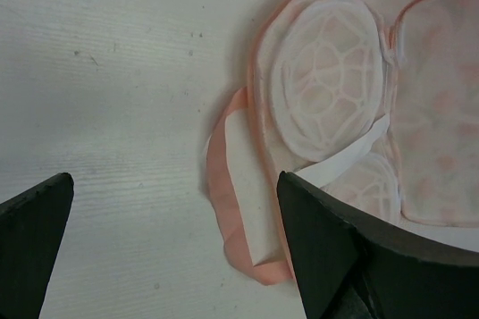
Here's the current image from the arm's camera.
how far away is the bag @ (327, 79) from the camera in this shot
Report lengths in centimetres.

32.2 centimeters

From the jaws, how far left or right is the bag @ (327, 79) (centimetres)?

right: 12.8 centimeters

